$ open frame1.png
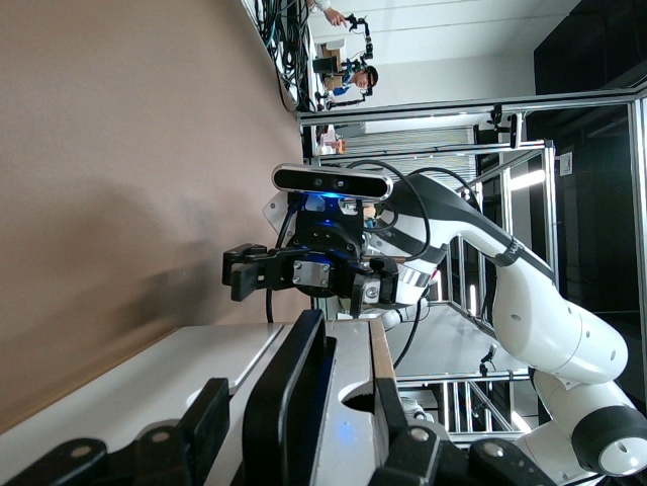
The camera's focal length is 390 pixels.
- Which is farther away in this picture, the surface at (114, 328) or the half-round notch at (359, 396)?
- the surface at (114, 328)
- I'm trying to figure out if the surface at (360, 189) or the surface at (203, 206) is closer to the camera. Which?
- the surface at (360, 189)
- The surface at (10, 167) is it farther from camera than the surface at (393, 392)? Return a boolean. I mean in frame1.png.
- true
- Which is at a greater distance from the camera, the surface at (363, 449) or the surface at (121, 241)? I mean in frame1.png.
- the surface at (121, 241)
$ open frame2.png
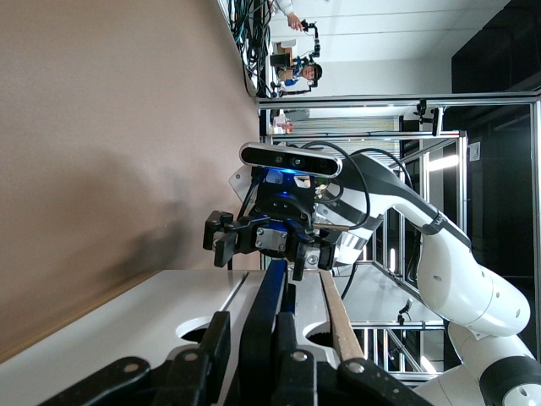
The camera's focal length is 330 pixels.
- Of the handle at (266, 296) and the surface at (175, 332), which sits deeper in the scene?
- the surface at (175, 332)
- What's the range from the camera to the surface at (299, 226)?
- approx. 0.336 m
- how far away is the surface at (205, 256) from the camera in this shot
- approx. 0.635 m
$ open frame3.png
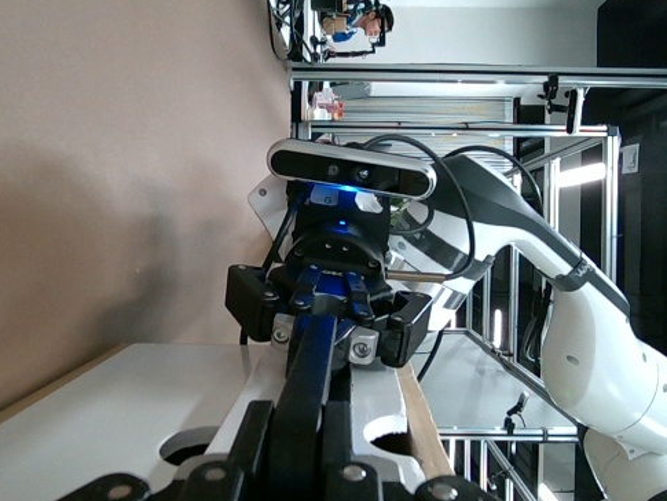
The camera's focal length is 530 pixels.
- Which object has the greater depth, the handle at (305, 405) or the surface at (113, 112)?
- the surface at (113, 112)
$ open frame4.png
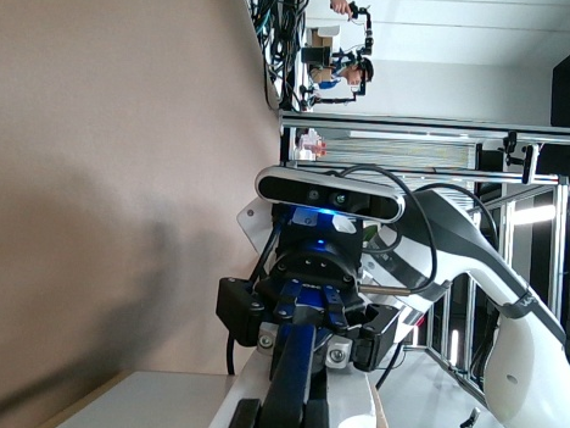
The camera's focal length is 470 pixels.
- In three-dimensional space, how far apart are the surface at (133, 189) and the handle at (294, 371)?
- approx. 0.311 m
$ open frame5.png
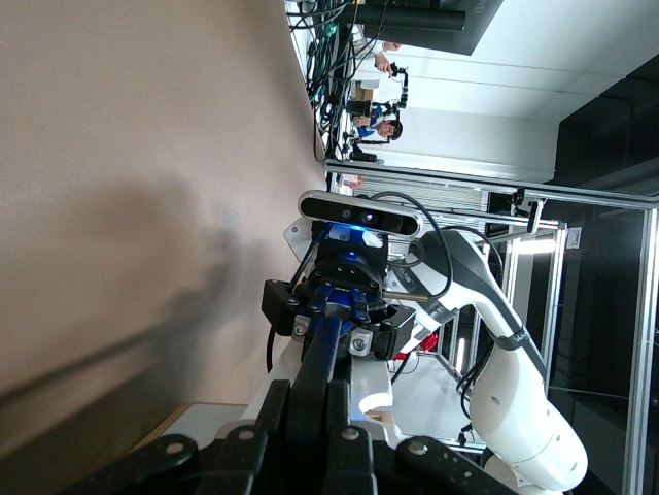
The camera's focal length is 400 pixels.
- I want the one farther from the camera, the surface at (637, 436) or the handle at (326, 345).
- the surface at (637, 436)
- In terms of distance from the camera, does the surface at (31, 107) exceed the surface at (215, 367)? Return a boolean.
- false
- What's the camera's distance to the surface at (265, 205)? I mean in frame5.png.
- approx. 0.666 m
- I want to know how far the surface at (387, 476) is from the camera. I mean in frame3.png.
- approx. 0.163 m
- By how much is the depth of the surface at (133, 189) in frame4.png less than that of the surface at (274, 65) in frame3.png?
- 0.711 m
